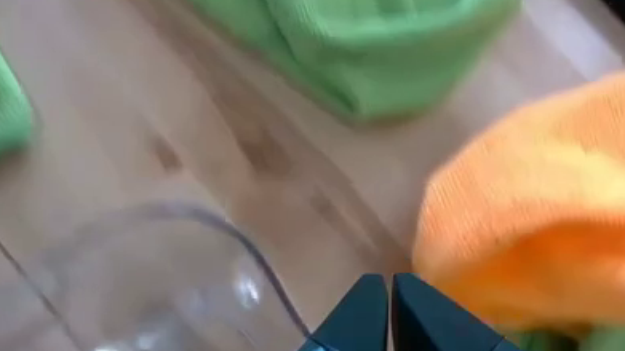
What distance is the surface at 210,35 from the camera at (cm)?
29.0 cm
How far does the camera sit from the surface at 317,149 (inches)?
10.8 in
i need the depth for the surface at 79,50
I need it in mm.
278 mm
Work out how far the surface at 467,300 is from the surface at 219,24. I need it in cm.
19.3 cm
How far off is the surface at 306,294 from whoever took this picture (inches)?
9.8 in
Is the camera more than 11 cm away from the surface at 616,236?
Yes
